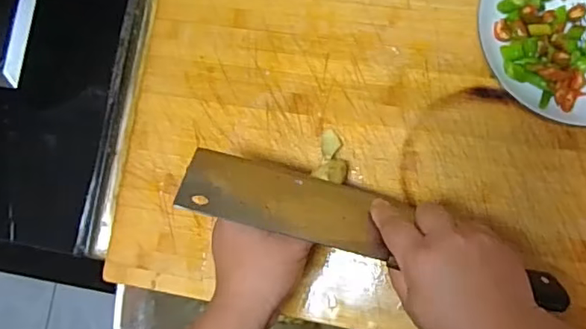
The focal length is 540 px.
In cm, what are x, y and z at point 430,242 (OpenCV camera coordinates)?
(9.0, 5.1, 35.0)

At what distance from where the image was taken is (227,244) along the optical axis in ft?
1.338

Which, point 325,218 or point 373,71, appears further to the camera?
point 373,71

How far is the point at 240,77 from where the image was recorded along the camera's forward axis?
524 millimetres

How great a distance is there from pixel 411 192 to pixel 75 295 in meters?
1.260

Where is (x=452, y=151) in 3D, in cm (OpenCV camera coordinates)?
(14.3, -1.2, 47.8)

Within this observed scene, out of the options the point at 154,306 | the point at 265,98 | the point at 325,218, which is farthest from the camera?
the point at 154,306

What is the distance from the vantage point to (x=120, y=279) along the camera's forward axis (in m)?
0.527

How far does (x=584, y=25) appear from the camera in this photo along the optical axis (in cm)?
45.9

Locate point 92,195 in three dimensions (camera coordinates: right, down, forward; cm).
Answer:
(-19.6, 3.0, 54.9)

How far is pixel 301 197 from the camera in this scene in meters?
0.404

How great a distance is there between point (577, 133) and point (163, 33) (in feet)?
1.309

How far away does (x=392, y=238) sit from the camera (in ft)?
1.216

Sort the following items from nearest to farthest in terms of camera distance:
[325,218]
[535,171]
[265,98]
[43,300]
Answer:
1. [325,218]
2. [535,171]
3. [265,98]
4. [43,300]

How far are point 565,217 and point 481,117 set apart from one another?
112 millimetres

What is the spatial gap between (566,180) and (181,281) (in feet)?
1.181

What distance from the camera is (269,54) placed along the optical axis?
521 mm

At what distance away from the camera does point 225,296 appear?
39.1 centimetres

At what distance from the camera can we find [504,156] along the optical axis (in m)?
0.467

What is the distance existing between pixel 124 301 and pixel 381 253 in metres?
0.357

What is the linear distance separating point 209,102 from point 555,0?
331 mm

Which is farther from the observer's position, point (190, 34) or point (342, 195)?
point (190, 34)

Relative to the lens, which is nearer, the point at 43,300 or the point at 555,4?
the point at 555,4
